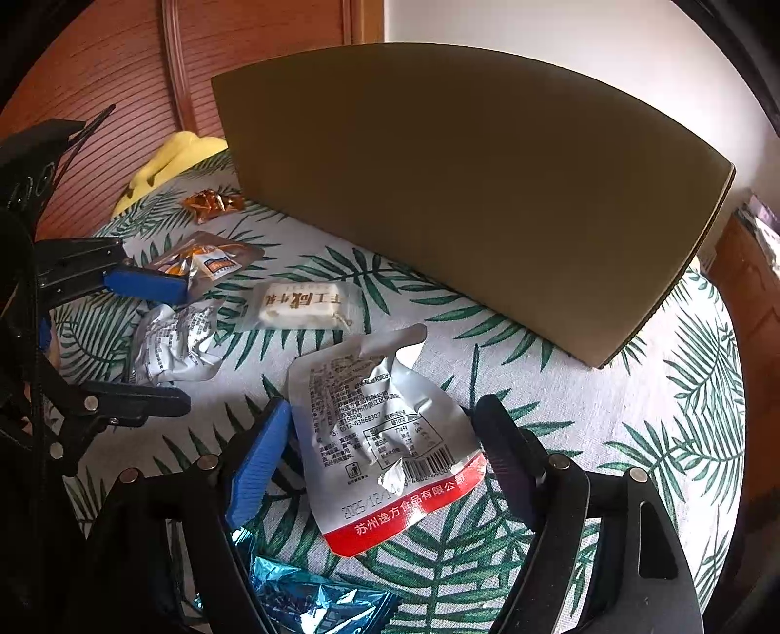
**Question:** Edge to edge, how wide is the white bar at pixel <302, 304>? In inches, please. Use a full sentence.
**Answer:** The white bar at pixel <302, 304> is roughly 0.9in across.

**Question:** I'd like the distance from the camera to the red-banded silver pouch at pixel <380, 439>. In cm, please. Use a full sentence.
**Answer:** From where the picture was taken, the red-banded silver pouch at pixel <380, 439> is about 9.5cm away.

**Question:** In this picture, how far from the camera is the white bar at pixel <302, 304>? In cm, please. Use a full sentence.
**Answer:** The distance from the camera to the white bar at pixel <302, 304> is 13.9cm.

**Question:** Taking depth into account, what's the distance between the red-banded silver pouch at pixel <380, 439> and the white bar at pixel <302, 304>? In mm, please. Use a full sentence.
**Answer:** The actual distance between the red-banded silver pouch at pixel <380, 439> and the white bar at pixel <302, 304> is close to 74mm.

